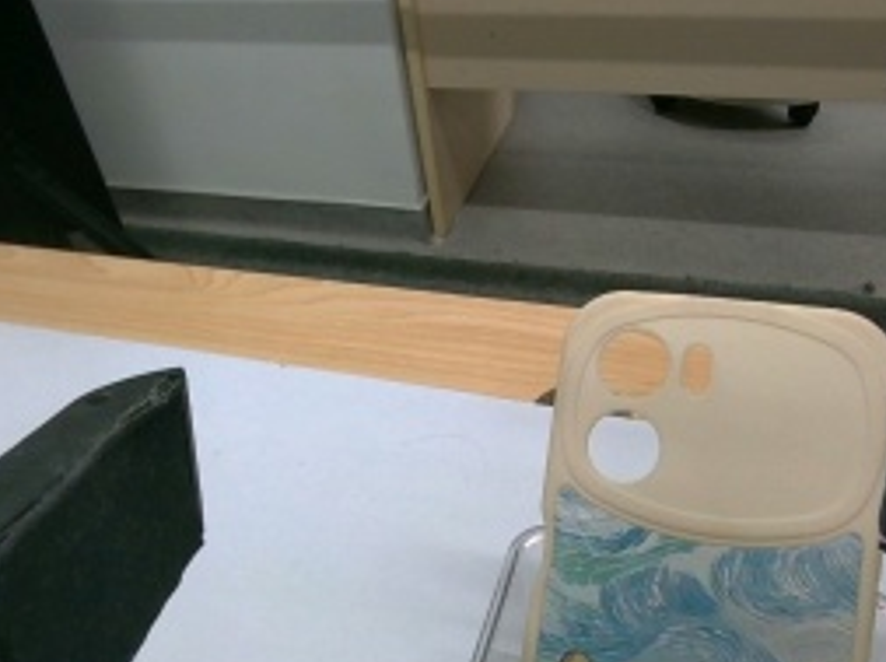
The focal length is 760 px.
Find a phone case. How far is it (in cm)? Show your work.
Pixel: (705, 544)
Edge pixels: (544, 524), (878, 563)
Apparent size = sqrt((878 - 544)^2 + (563 - 524)^2) = 336 px
True size: about 7.8 cm
Distance from the camera = focal length * true size / apparent size = 760 * 7.8 / 336 = 17.6 cm
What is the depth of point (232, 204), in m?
1.727
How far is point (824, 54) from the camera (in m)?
1.181
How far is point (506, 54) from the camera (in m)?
1.343
